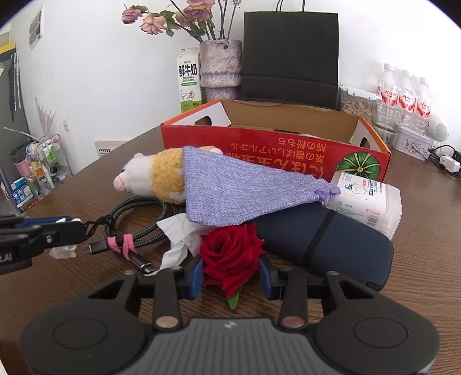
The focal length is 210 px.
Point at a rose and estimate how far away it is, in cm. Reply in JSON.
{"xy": [231, 251], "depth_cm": 15.0}
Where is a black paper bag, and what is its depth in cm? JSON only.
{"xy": [290, 51], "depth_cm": 41.7}
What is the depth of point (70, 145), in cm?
121.8
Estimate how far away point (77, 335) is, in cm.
4.0
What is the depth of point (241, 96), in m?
0.572
